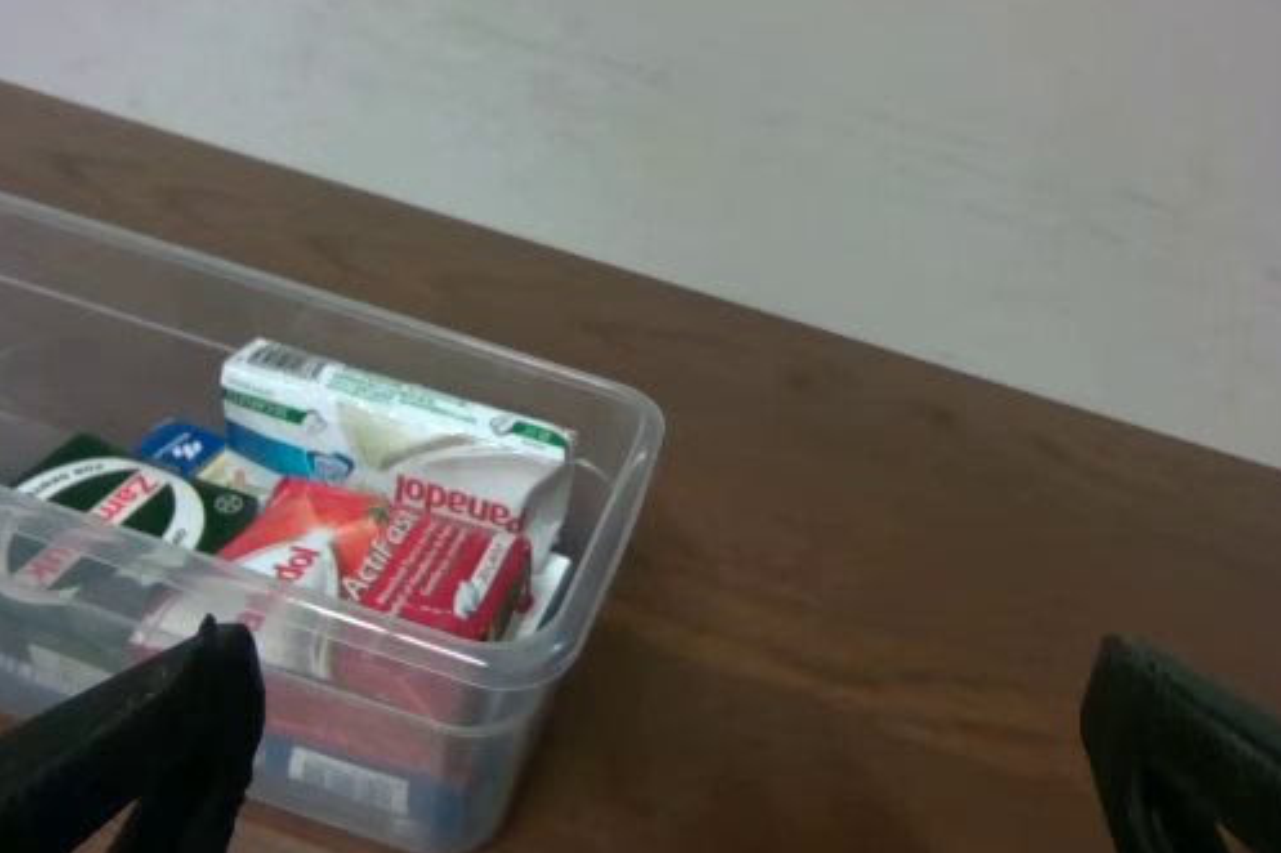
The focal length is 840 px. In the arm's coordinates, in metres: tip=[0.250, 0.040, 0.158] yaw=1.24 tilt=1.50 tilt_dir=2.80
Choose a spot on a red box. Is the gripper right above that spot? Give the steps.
Red box: pixel (408, 563)
Spot straight below the gripper: below the image
Error right in the image ≈ -0.061 m
Error up in the image ≈ 0.123 m
Image right, in the arm's axes = (cos(yaw), sin(yaw)) = (cos(1.24), sin(1.24)) = (0.325, 0.946)
Image up, in the arm's axes = (-sin(yaw), cos(yaw)) = (-0.946, 0.325)
Move = error right × image right + error up × image up = -0.061 × (0.325, 0.946) + 0.123 × (-0.946, 0.325) = (-0.136, -0.018) m
New position = tip + move = (0.250, 0.040) + (-0.136, -0.018) = (0.114, 0.022) m
Distance to move = √((-0.136)² + (-0.018)²) = 0.137 m
Lined up (within 0.02 m)? 0.137 ≥ 0.02, so no
